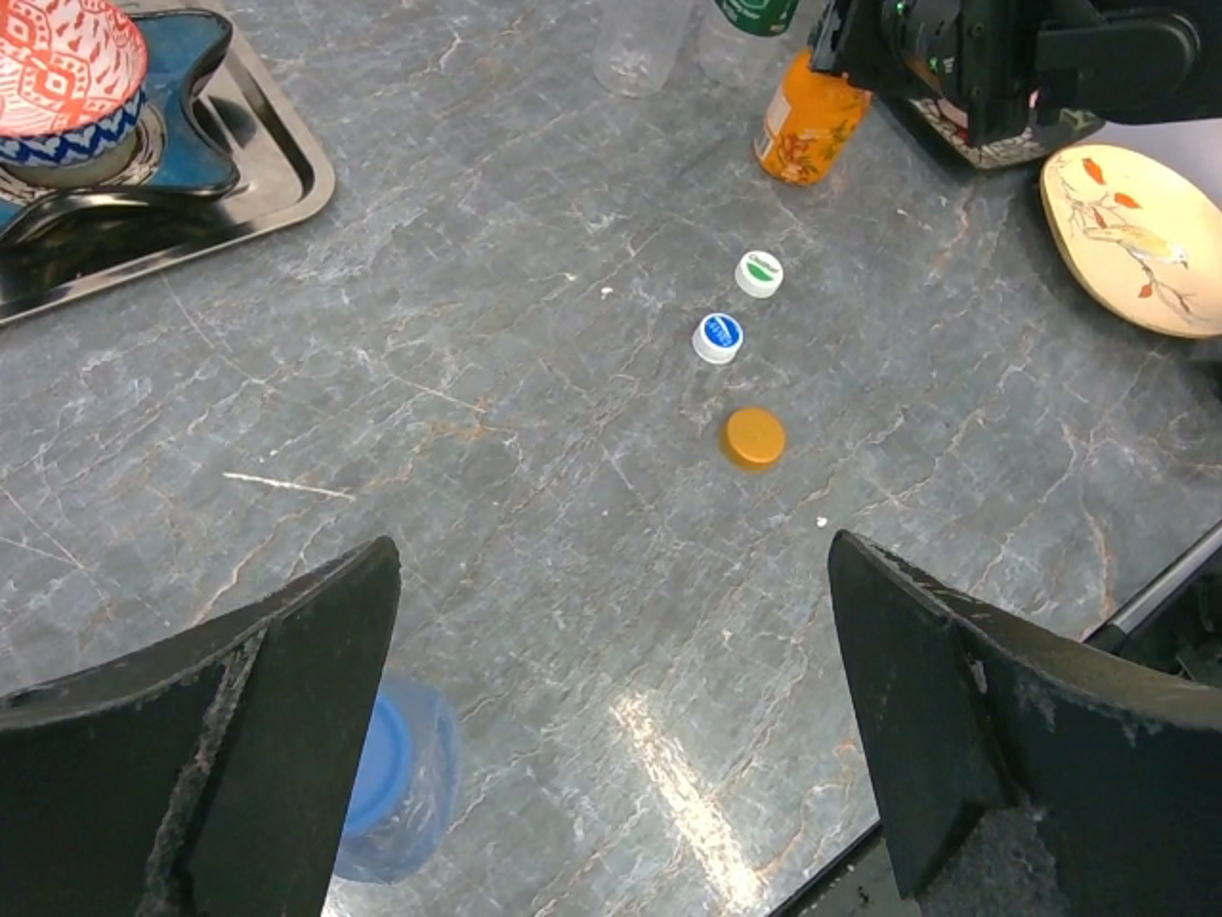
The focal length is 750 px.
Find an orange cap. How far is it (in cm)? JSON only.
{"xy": [753, 438], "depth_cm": 46.3}
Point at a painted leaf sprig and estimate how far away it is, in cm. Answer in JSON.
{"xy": [1125, 201], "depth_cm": 65.2}
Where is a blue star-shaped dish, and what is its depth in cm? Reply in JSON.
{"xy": [182, 144], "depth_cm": 42.5}
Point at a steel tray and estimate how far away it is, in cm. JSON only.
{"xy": [268, 182], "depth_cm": 46.7}
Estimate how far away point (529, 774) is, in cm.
36.7
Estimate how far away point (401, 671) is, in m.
0.372
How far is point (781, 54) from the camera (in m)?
0.639
